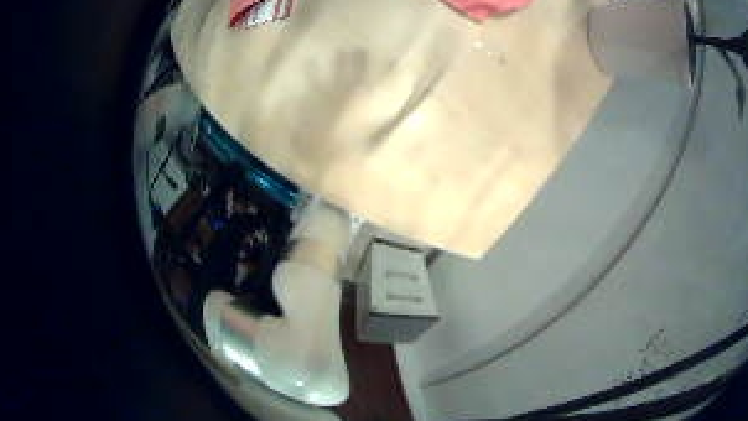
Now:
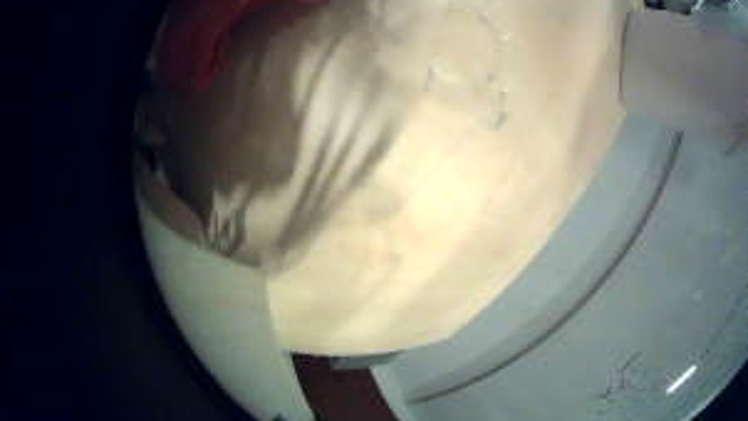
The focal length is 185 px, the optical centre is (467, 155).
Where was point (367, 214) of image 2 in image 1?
[455, 86]
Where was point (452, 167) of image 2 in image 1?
[485, 75]
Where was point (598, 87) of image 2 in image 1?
[565, 54]
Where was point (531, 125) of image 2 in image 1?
[519, 66]
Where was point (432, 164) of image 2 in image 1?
[478, 72]
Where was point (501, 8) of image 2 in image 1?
[499, 23]
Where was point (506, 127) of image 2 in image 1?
[507, 64]
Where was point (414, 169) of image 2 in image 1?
[472, 73]
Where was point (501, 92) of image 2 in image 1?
[503, 51]
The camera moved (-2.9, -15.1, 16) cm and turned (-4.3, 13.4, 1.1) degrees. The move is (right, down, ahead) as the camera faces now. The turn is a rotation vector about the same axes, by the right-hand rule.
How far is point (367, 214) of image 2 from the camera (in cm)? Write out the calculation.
Same point in image 1: (455, 86)
Lens distortion: too large to triangulate
Estimated depth ≈ 8.7 cm
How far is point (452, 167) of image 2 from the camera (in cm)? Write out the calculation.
Same point in image 1: (485, 75)
Lens distortion: small
Corrected for the turn = (485, 75) rotated by (4.3, -13.4, -1.1) degrees = (440, 57)
Disparity in y = 57 - 167 = -110 px
Pixels from centre = 57 - 155 = -98 px
Depth = (focal length * move down - pixels from centre * move ahead) / disparity = (185 * (-15.1) - (-98) * 16) / (-110) = (-2793.5 - (-1568)) / (-110) = -1225.5 / (-110) = 11.1 cm
